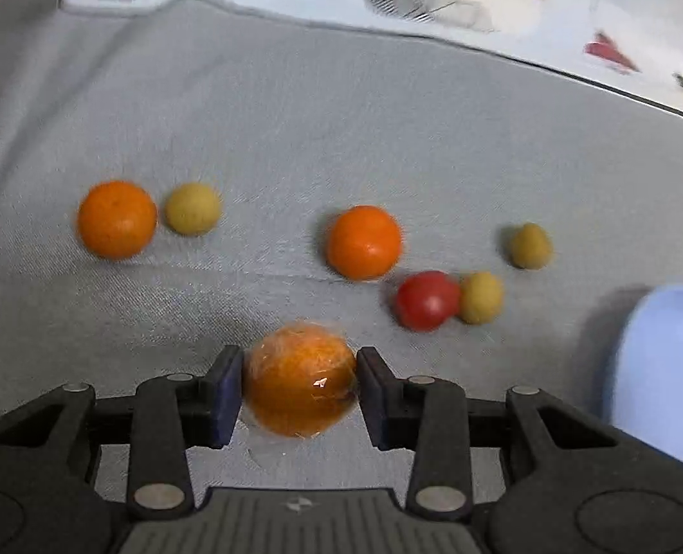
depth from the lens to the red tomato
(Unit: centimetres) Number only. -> 24
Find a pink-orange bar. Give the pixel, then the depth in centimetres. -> Not in frame
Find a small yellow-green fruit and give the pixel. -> (480, 298)
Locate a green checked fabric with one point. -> Green checked fabric not visible
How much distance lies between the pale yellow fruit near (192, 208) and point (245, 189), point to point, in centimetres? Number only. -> 4
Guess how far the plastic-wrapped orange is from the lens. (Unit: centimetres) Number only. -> 13
